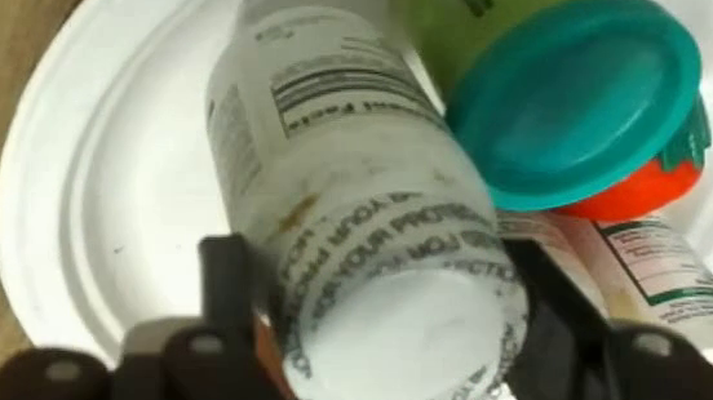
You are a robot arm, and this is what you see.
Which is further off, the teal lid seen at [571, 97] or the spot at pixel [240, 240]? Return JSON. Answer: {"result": "teal lid seen at [571, 97]"}
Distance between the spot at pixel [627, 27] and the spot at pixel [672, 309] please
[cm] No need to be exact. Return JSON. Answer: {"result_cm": 8}
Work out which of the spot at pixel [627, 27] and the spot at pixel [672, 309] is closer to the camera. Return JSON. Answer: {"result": "spot at pixel [627, 27]"}
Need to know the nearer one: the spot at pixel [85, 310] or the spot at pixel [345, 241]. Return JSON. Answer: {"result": "spot at pixel [345, 241]"}
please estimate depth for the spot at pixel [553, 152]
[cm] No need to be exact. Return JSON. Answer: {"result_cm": 20}
